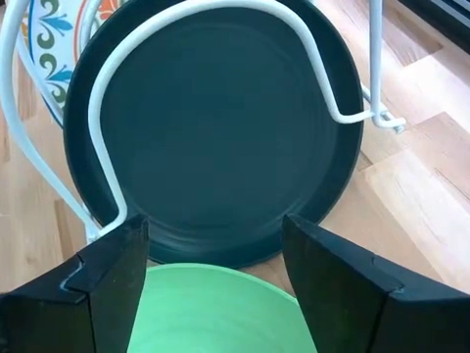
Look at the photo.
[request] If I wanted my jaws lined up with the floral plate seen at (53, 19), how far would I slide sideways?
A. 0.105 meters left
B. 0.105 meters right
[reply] A
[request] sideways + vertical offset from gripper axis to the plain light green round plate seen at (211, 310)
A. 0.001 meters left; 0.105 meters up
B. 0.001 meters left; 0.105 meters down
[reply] B
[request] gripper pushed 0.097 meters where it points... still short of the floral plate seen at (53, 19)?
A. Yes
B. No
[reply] A
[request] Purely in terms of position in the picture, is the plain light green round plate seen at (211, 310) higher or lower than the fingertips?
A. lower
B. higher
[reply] A
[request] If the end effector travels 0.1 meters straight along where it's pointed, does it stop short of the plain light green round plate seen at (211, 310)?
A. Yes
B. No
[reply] B
